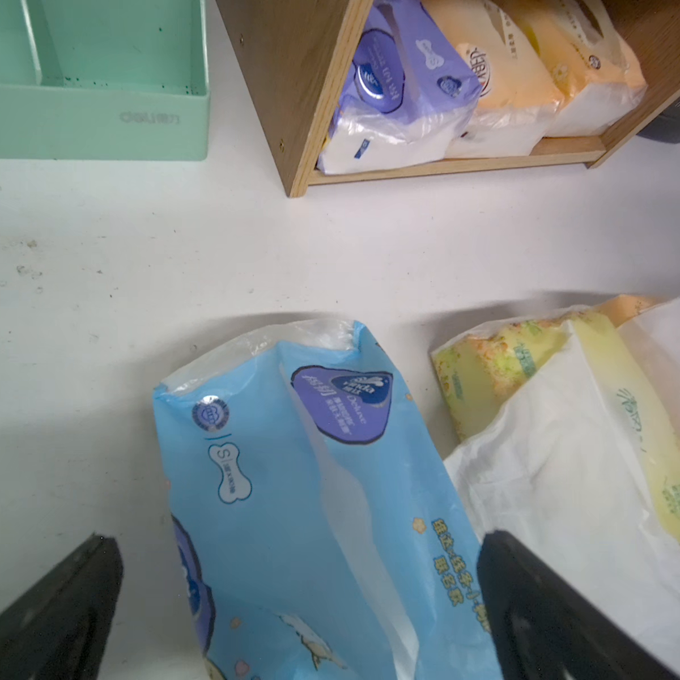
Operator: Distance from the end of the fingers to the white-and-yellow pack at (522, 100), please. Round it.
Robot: 0.30 meters.
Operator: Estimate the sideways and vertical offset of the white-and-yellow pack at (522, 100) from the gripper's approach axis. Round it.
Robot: 0.15 meters right, 0.10 meters up.
